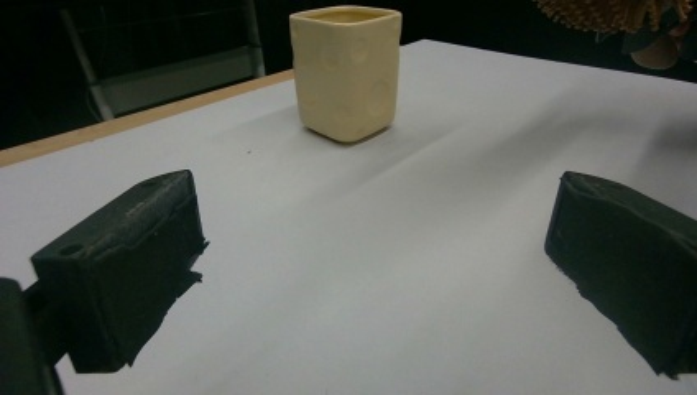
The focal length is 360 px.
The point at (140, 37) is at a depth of 150.8 cm.
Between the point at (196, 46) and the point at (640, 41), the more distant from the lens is the point at (196, 46).
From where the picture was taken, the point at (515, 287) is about 20.3 cm away.
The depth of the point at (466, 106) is 42.6 cm.
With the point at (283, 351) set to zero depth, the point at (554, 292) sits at 2.8 cm.
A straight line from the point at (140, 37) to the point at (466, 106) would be 159.6 cm long.
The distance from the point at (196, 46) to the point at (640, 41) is 180.4 cm.
